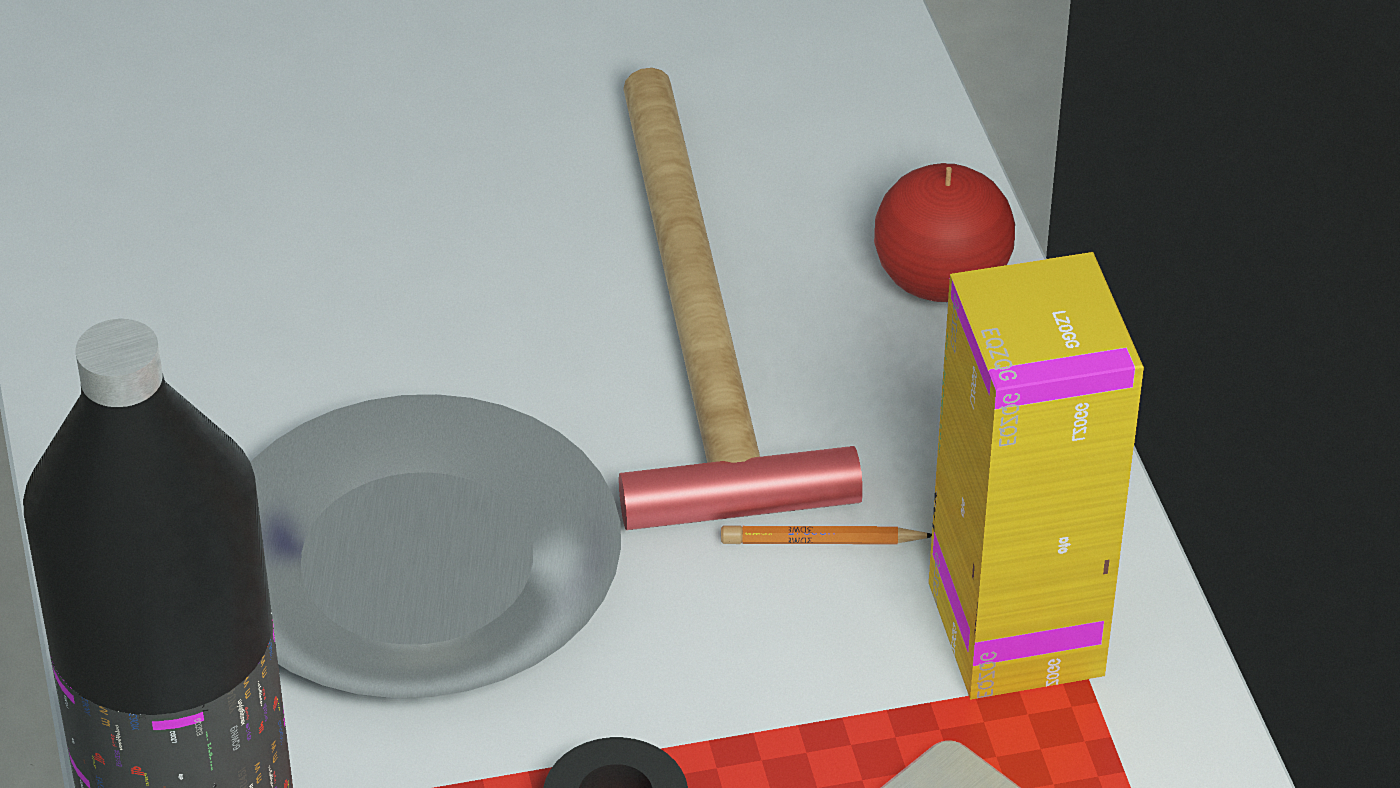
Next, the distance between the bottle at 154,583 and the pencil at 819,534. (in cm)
41 centimeters.
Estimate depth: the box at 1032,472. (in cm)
153 centimeters.
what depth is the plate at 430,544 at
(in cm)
168 centimeters.
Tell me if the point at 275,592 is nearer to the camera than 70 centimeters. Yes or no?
No.
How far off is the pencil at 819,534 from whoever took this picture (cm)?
168 centimeters.
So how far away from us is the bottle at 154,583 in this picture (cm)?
136 centimeters.
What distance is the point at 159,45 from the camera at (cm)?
194 centimeters.
